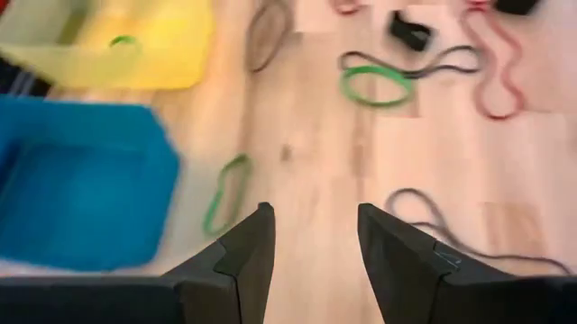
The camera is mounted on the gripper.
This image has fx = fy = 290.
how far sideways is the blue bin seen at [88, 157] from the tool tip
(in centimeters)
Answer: Left by 21.1 cm
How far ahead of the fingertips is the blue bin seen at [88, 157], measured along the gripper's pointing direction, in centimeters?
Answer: 17.4 cm
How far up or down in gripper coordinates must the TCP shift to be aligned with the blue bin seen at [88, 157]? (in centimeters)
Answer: Down by 3.6 cm
